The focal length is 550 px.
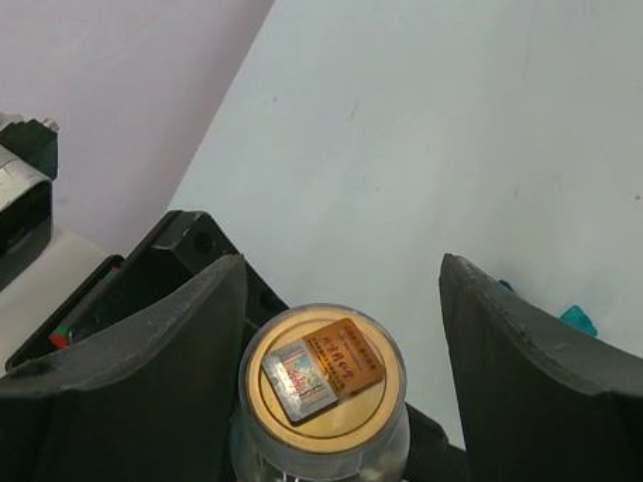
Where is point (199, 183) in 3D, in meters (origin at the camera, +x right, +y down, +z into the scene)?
(-0.172, -0.081, 0.785)

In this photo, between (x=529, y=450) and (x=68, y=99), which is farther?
(x=68, y=99)

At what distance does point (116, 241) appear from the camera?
31.28 inches

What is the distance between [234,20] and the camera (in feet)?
2.888

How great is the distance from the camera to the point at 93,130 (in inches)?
29.08

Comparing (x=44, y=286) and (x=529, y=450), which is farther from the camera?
(x=44, y=286)

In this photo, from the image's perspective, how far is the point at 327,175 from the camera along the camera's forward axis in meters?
0.663

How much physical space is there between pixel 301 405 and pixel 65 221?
68.7 cm

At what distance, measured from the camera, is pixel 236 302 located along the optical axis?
13.6cm

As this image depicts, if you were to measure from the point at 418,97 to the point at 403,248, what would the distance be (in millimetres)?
192

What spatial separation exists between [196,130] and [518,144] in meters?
0.513

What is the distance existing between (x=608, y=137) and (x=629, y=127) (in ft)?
0.065

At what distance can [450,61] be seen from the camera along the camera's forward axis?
2.079ft

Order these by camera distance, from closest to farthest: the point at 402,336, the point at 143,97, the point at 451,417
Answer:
the point at 451,417 < the point at 402,336 < the point at 143,97

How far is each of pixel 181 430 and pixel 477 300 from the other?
2.33 inches

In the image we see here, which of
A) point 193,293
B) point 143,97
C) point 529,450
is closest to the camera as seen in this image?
point 529,450

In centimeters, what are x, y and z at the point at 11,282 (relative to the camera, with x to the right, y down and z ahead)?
(-9.6, 1.3, 17.5)

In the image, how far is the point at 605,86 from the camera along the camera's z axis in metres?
0.517

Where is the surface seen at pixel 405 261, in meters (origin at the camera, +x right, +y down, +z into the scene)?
(0.085, 0.020, 0.559)

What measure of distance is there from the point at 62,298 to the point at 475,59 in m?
0.554

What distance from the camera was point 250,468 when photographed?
15.3 centimetres

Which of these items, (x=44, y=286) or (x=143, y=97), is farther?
(x=143, y=97)

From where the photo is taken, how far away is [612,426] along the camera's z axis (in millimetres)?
53
